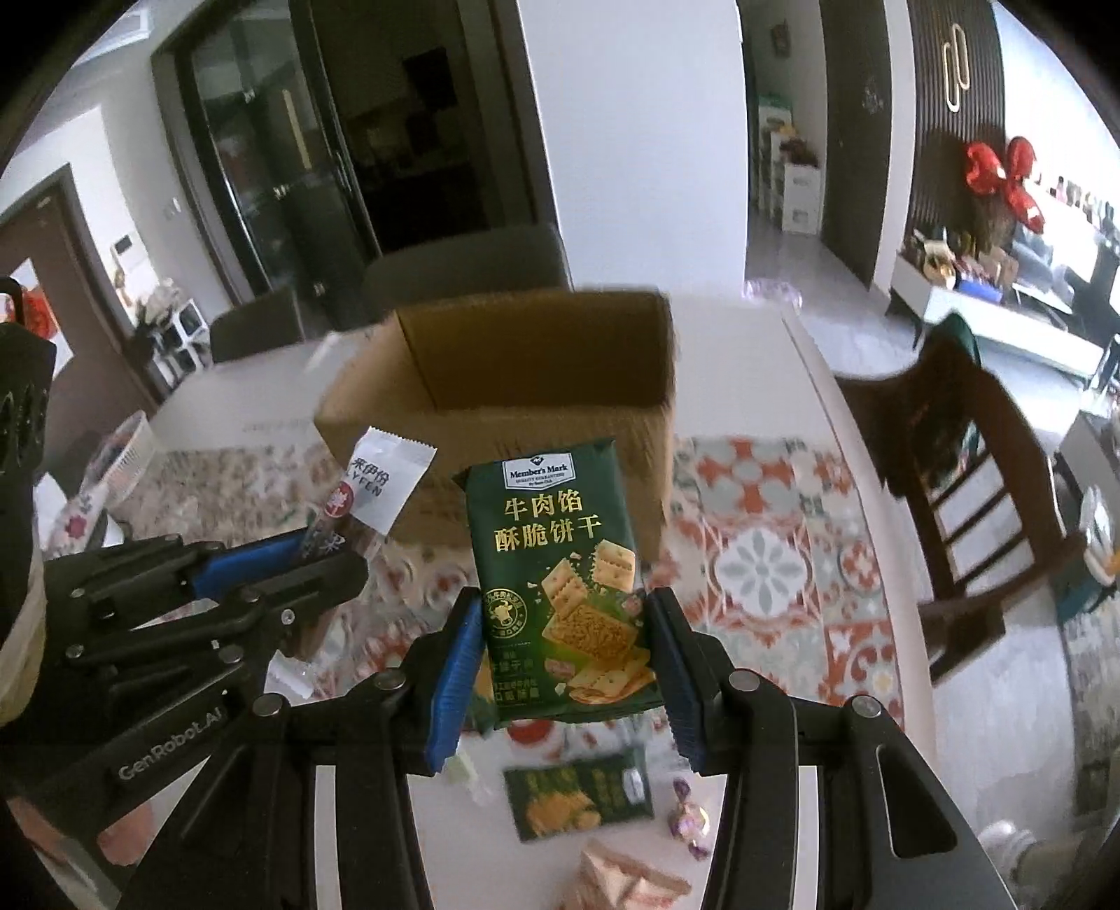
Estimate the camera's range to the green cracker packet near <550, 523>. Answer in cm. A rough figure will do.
12 centimeters
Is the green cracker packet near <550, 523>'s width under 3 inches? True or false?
True
